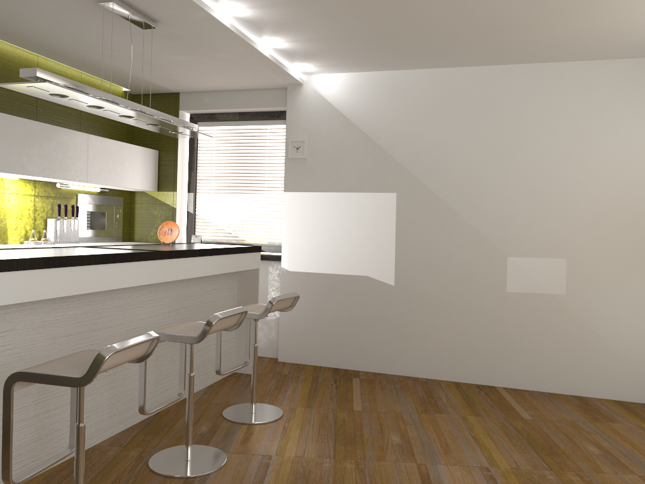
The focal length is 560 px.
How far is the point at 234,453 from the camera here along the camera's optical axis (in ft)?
10.5

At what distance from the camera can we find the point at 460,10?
3621mm

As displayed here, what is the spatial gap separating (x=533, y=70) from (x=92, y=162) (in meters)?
3.89

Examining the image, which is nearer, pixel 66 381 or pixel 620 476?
pixel 66 381

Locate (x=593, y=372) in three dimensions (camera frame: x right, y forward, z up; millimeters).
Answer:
(2223, 4580, -1072)

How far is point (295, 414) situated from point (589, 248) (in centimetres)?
273

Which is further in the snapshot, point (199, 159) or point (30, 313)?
point (199, 159)

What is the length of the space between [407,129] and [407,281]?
136 centimetres

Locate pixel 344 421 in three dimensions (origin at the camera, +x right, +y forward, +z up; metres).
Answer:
(0.15, 3.80, -1.22)

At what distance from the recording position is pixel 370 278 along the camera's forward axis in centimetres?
514

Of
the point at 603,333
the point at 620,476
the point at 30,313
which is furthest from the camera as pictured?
the point at 603,333

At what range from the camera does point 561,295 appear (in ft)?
15.2

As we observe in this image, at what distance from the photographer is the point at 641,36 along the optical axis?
3979mm

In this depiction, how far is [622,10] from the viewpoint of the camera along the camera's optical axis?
3528mm

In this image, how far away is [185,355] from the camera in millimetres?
3296

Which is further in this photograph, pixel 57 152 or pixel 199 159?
pixel 199 159

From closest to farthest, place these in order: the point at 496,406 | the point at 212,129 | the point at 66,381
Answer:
the point at 66,381
the point at 496,406
the point at 212,129

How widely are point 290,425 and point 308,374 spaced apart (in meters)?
1.31

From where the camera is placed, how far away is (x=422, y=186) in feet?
16.3

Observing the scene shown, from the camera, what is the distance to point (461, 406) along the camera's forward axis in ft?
13.9

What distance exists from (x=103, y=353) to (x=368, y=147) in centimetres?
357

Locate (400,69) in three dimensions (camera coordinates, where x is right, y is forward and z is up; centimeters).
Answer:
(70, 499, 154)

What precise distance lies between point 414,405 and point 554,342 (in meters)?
1.38
